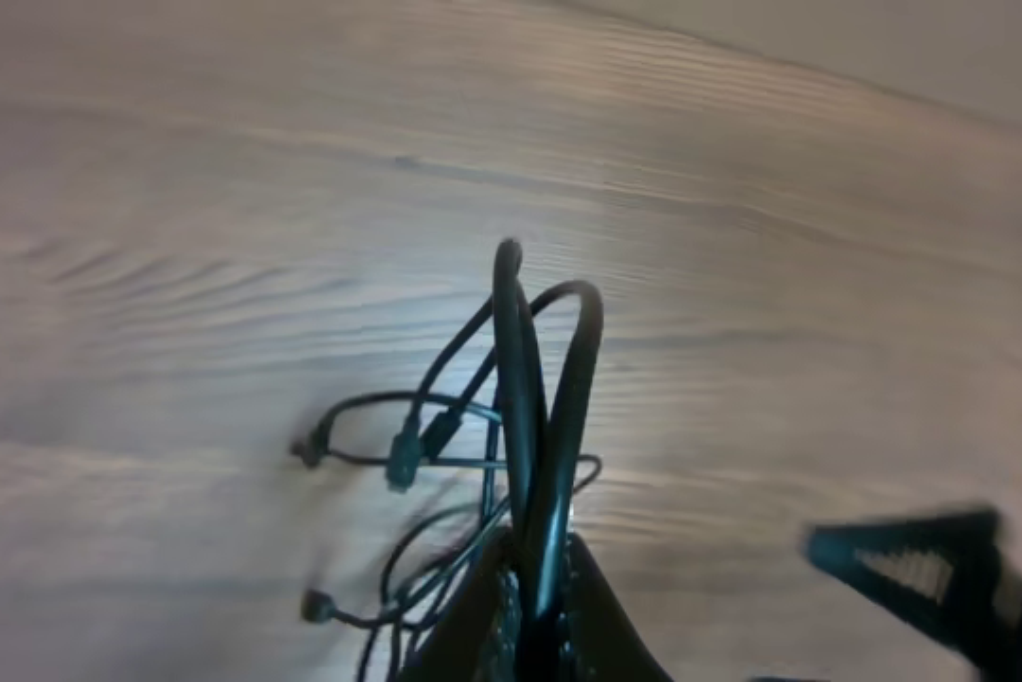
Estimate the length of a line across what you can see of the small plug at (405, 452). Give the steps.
Physical span ≈ 4.8 cm
Opposite edges: (397, 491), (414, 417)
Apparent span = √((414 − 397)² + (491 − 417)²) = 76 px
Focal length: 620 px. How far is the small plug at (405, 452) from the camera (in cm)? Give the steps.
Depth = focal length × physical span ÷ apparent span = 620 × 4.8 ÷ 76 = 39.2 cm
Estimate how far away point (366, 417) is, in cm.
39.9
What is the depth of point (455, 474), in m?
0.41
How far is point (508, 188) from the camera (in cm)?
46.0
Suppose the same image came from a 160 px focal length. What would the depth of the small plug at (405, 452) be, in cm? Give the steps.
Depth = focal length × physical span ÷ apparent span = 160 × 4.8 ÷ 76 = 10.1 cm
